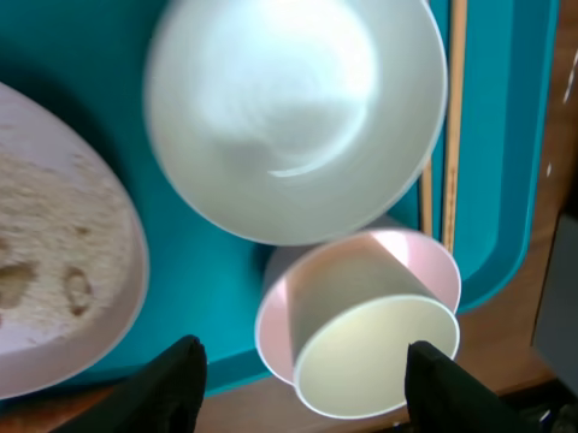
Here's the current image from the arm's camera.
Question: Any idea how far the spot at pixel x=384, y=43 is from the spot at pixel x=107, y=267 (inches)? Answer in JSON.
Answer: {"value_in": 7.2}

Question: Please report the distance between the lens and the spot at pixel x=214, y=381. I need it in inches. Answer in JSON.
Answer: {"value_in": 10.7}

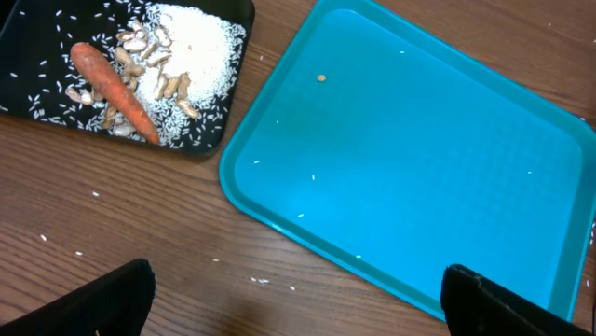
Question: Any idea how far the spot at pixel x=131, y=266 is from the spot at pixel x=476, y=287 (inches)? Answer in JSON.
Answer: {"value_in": 3.7}

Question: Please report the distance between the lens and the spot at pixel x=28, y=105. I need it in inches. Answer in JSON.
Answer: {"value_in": 11.8}

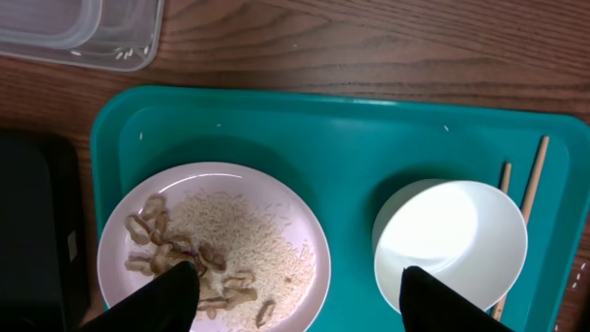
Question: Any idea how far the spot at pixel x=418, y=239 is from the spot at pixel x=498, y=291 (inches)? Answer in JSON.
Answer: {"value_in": 2.8}

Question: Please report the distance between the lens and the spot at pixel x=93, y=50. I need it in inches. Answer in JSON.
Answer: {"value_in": 9.0}

